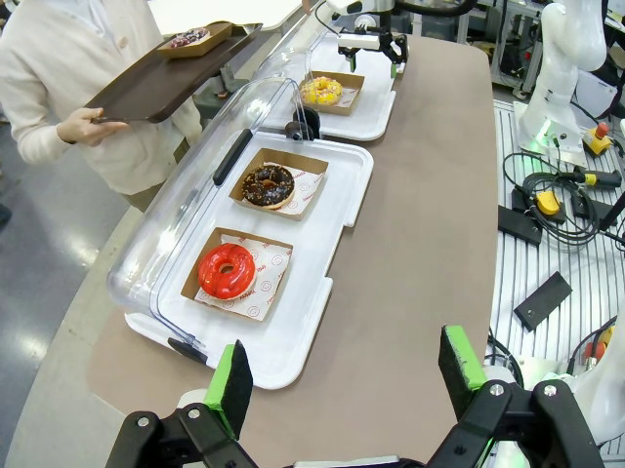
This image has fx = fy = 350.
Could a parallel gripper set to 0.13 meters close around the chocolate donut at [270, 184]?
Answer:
yes
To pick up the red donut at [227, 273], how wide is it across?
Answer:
approx. 0.089 meters
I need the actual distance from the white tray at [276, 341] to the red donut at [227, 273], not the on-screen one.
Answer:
approx. 0.126 meters
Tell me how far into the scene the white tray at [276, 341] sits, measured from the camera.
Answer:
approx. 0.486 meters
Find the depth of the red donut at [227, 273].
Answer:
approx. 0.519 meters
